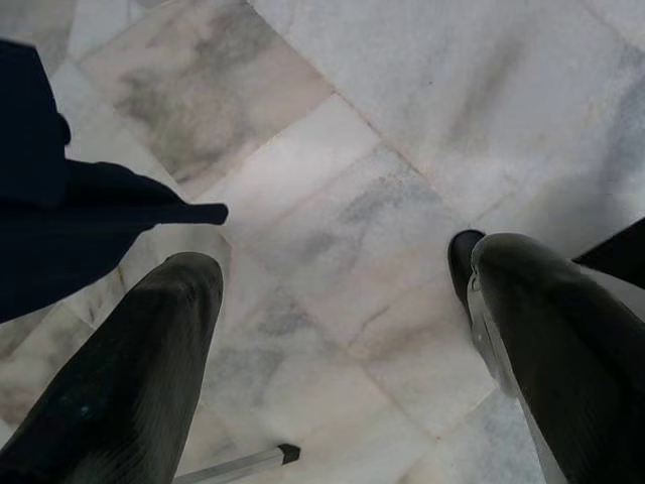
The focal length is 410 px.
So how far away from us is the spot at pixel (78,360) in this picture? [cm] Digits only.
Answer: 5.9
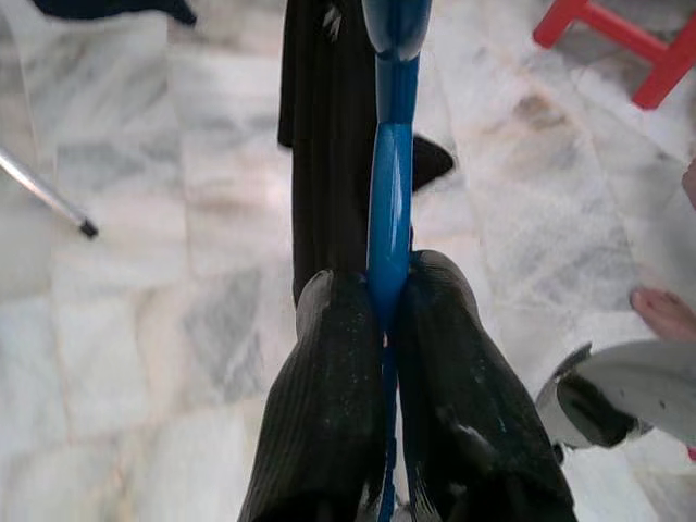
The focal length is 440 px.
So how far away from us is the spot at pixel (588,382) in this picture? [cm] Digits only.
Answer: 37.8
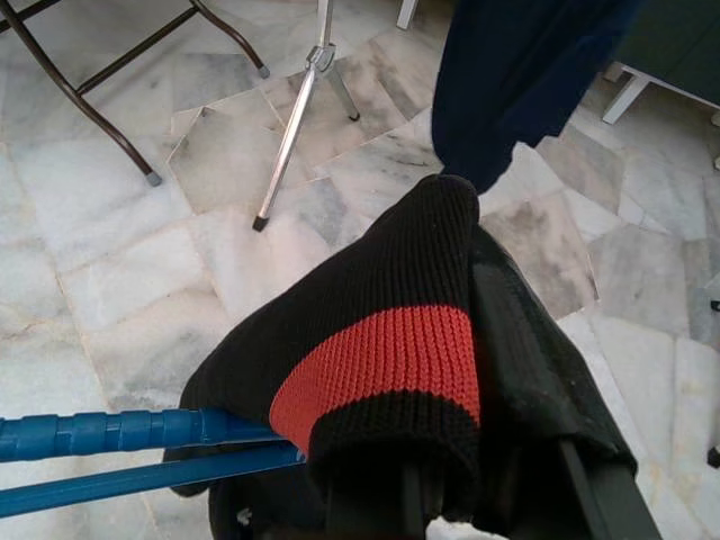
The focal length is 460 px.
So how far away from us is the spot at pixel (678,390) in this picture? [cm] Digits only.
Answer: 103.5
